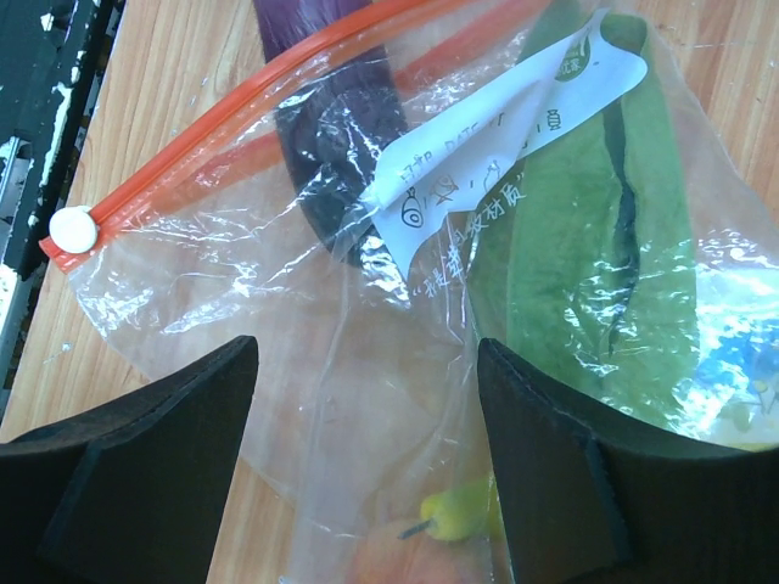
If x were measured rightward from the left edge, which of the bag seen at (513, 175) and the image centre would have the higher x, the centre or the object? Answer: the object
If something struck the bag seen at (513, 175) on its right as seen in the photo, would the bag seen at (513, 175) move toward the middle or the edge of the frame? Answer: the middle
